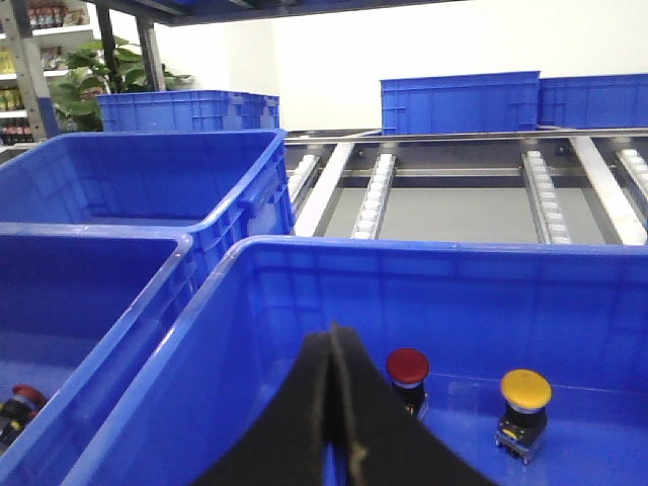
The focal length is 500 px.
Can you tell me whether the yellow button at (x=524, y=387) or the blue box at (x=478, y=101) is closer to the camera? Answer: the yellow button
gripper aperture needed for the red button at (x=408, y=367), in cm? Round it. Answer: 4 cm
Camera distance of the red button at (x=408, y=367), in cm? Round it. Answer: 45 cm
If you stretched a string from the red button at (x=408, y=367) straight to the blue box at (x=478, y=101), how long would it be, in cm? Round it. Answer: 115 cm
